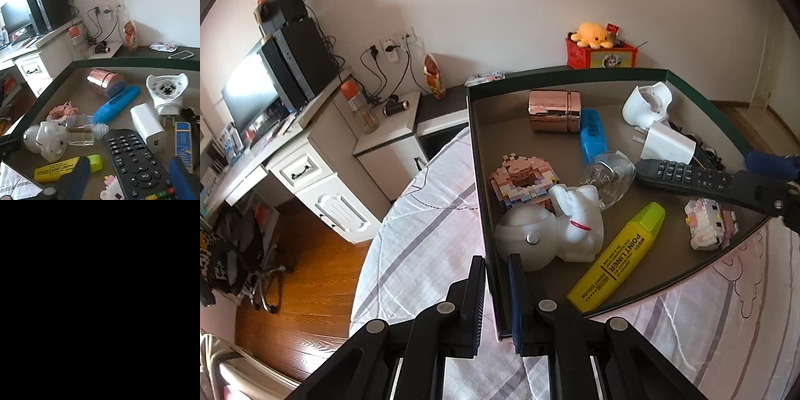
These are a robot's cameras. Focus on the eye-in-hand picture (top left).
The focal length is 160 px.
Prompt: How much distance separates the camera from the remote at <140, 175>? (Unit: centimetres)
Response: Somewhere near 11.6cm.

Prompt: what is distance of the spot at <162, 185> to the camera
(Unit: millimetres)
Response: That's 101mm.

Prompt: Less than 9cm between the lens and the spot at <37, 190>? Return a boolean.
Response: false

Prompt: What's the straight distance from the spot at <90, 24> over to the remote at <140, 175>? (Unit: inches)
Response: Roughly 51.7in.

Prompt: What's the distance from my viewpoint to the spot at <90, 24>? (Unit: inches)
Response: I'd estimate 48.5in.

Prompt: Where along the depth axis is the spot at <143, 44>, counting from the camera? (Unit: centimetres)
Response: I'd say 117.8cm.

